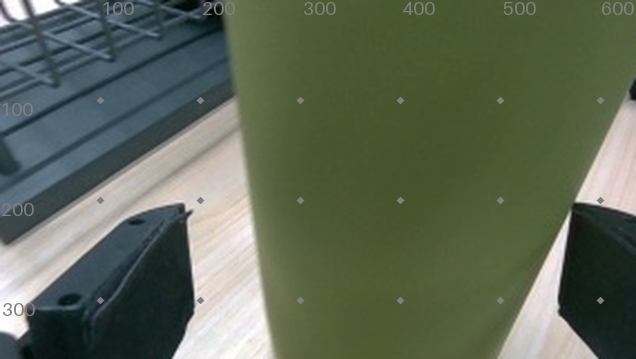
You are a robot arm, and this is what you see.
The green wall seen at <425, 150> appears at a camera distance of seven centimetres.
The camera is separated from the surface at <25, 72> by twenty centimetres.
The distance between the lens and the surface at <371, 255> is nine centimetres.
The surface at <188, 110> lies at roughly twenty-five centimetres from the camera.
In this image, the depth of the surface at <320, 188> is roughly nine centimetres.
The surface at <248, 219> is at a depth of twenty centimetres.
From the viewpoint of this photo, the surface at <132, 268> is seven centimetres away.
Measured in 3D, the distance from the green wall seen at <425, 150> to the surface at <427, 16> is two centimetres.
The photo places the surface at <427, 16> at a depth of six centimetres.
